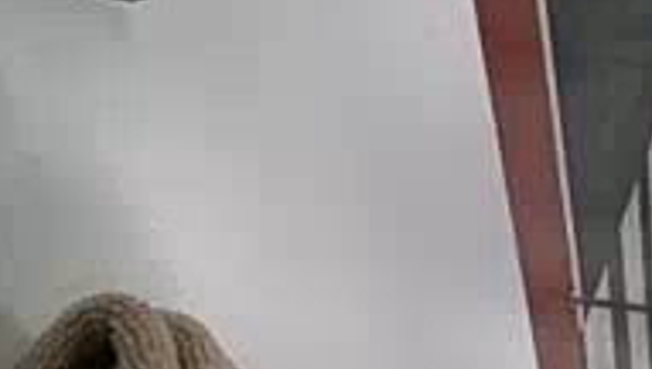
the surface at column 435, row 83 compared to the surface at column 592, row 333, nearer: The surface at column 435, row 83.
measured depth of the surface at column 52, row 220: 0.21 m.
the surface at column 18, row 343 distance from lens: 0.20 m.
